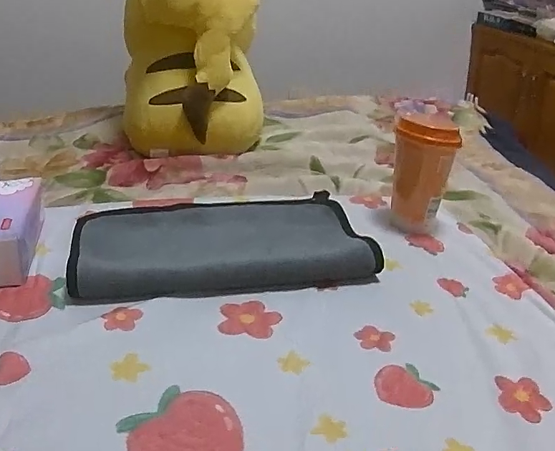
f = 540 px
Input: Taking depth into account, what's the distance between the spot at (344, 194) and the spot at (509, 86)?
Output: approx. 139.5 cm
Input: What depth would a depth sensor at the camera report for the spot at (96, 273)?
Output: approx. 44.5 cm
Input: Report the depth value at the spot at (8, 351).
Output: approx. 36.9 cm
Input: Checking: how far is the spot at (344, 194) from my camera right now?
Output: approx. 77.3 cm
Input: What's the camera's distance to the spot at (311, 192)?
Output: approx. 75.9 cm
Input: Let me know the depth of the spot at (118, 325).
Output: approx. 41.5 cm
